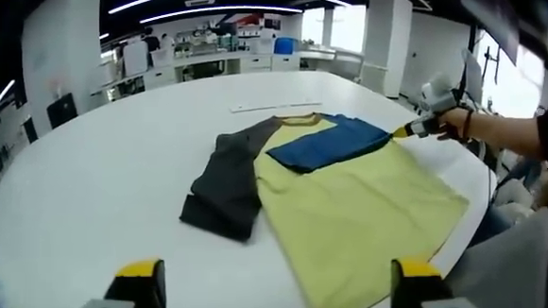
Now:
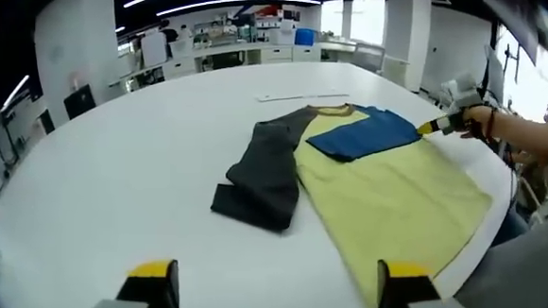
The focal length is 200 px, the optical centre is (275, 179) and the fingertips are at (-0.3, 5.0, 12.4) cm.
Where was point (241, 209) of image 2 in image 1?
[207, 219]
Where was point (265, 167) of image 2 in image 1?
[225, 180]
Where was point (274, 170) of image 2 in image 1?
[233, 182]
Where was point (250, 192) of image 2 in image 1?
[212, 204]
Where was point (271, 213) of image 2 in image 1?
[233, 224]
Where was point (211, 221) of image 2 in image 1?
[180, 230]
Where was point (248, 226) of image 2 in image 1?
[213, 235]
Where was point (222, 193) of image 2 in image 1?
[190, 203]
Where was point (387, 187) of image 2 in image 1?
[348, 196]
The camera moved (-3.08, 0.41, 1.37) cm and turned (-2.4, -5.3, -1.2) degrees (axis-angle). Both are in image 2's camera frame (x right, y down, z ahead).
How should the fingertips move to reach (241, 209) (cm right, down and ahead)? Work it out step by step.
Match in image 1: (207, 219)
Lens distortion: too large to triangulate
Depth ~ 24.7 cm
Right of the camera = (x - centre x) * depth / focal length = (241 - 275) * 24.7 / 200 = -4.2 cm
Down from the camera = (y - centre y) * depth / focal length = (209 - 179) * 24.7 / 200 = 3.7 cm
From the fingertips = (right, down, depth) - fingertips = (-4.2, 3.7, 24.7) - (-0.3, 5.0, 12.4) = (-3.9, -1.3, 12.3) cm
Between the fingers? no
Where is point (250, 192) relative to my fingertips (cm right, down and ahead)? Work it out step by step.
Match in image 1: (212, 204)
Lens distortion: too large to triangulate
Depth ~ 25.0 cm
Right of the camera = (x - centre x) * depth / focal length = (250 - 275) * 25.0 / 200 = -3.1 cm
Down from the camera = (y - centre y) * depth / focal length = (192 - 179) * 25.0 / 200 = 1.6 cm
From the fingertips = (right, down, depth) - fingertips = (-3.1, 1.6, 25.0) - (-0.3, 5.0, 12.4) = (-2.8, -3.4, 12.6) cm
Between the fingers? no
